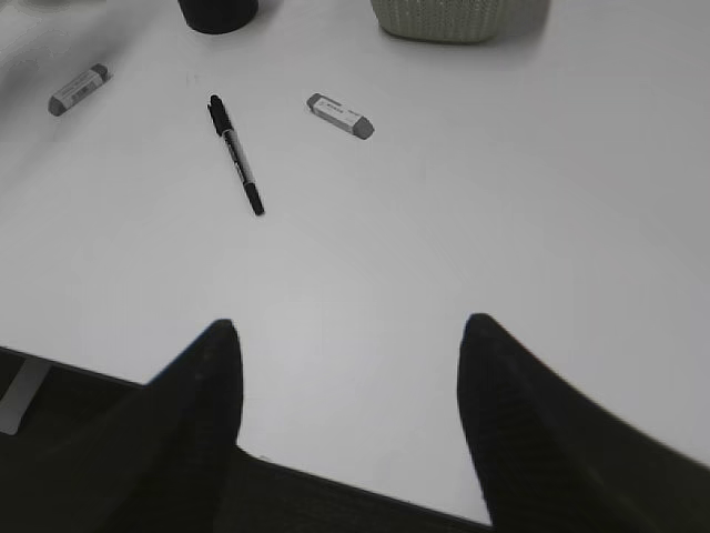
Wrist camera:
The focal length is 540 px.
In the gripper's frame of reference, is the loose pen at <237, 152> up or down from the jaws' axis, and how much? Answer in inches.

You'd move 1.7 inches down.

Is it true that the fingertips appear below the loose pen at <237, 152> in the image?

Yes.

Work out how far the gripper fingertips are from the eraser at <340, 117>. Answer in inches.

Close to 14.4 inches.

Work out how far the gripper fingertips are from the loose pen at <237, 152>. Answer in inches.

Close to 14.1 inches.

